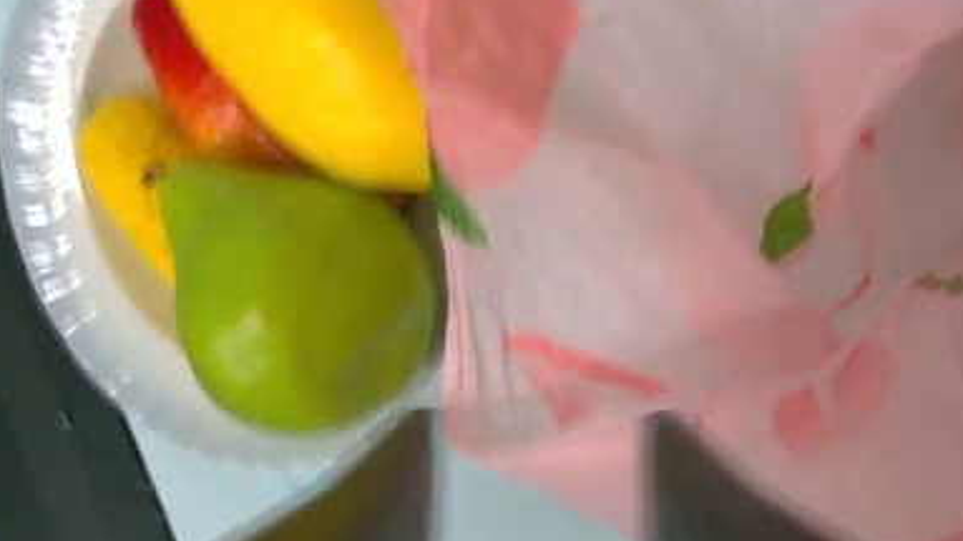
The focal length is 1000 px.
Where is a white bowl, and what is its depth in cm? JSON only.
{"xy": [71, 56], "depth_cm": 35.6}
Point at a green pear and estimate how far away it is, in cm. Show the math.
Position in the image: (305, 295)
Edges: (297, 174), (297, 431)
Size in pixels = 431 - 174 = 257 px
Physical size ≈ 6.9 cm
Depth = focal length · physical size / size in pixels = 1000 · 6.9 / 257 = 26.8 cm
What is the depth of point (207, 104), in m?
0.307
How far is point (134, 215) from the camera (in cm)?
33.1
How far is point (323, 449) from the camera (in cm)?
34.2
